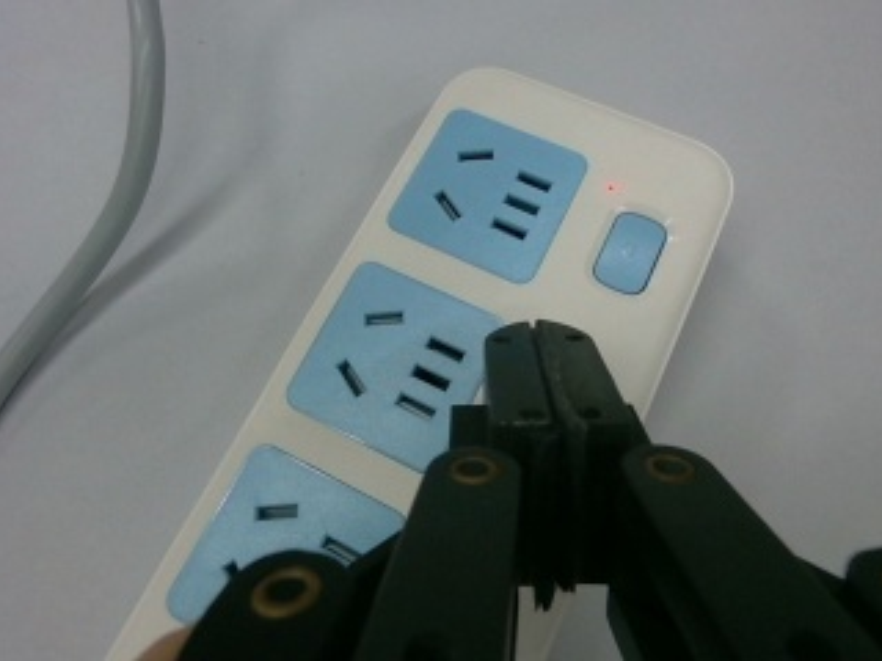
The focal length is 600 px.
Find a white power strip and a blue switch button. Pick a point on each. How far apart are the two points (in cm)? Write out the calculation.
White power strip: pixel (547, 213), depth ≈ 12.7 cm
Blue switch button: pixel (624, 265), depth ≈ 12.3 cm
Gap across the image ≈ 1.9 cm
Depth gap = 12.7 - 12.3 = 0.4 cm
Total distance = sqrt(gap across the image^2 + depth gap^2) = sqrt(1.9^2 + 0.4^2) = 1.9 cm
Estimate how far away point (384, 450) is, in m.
0.11
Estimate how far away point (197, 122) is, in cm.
17.3
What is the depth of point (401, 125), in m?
0.17
